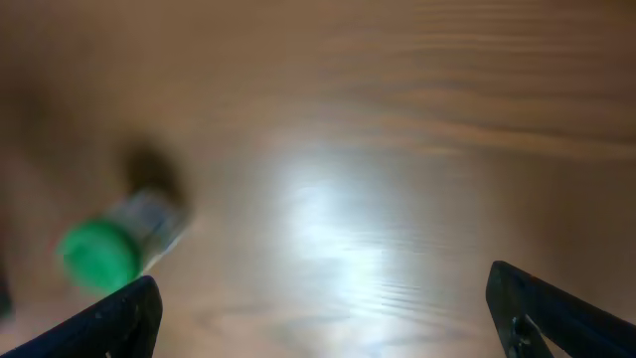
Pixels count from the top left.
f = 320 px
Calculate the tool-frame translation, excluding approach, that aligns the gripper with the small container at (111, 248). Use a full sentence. To line the gripper up with the small container at (111, 248) in its own frame, it should move 6.7 inches left and 3.6 inches down.
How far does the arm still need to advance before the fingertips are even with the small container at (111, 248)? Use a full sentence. Counting only the direction the gripper points, the small container is ahead of the jaw tips by 5.7 inches.
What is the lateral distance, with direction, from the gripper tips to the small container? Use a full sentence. The horizontal offset in the image from the tool tip to the small container is 6.7 inches left.
